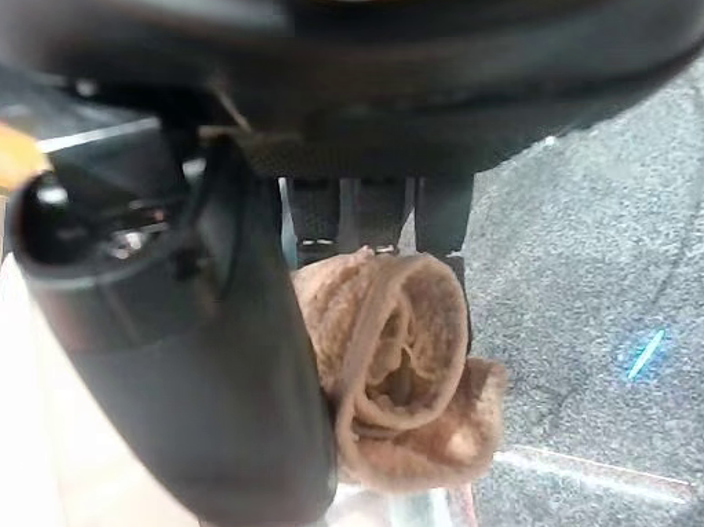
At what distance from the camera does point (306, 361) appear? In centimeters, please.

Roughly 7.8 centimeters

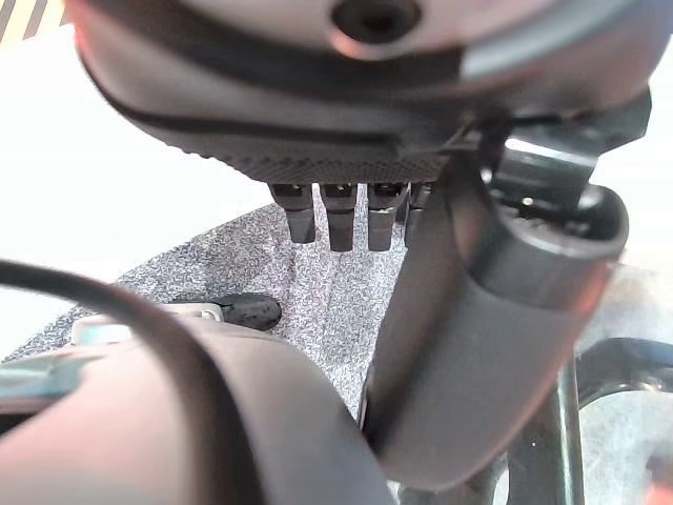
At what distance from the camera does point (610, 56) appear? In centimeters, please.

Roughly 4.9 centimeters

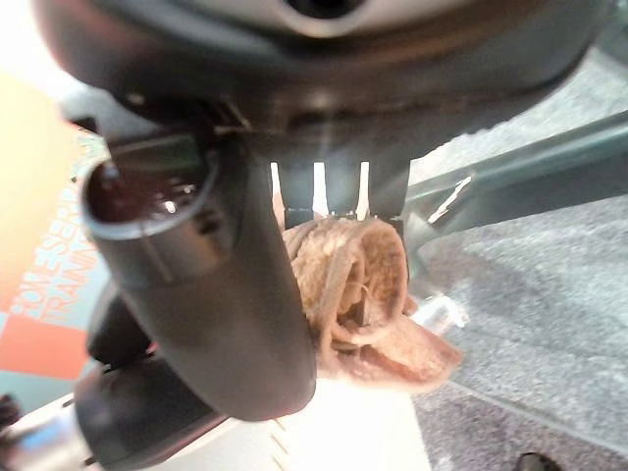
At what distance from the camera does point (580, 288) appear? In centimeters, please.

Roughly 50.6 centimeters

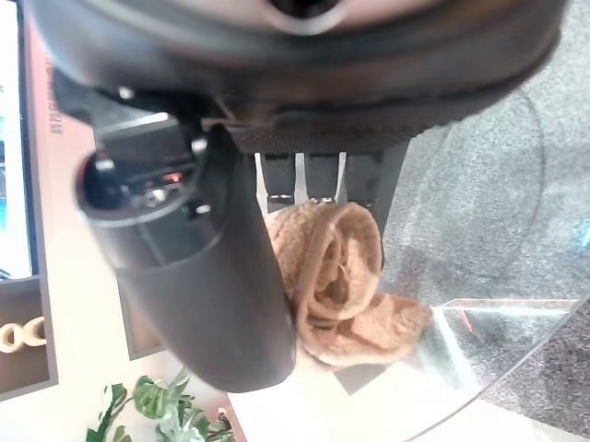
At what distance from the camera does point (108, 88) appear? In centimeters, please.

Roughly 5.3 centimeters

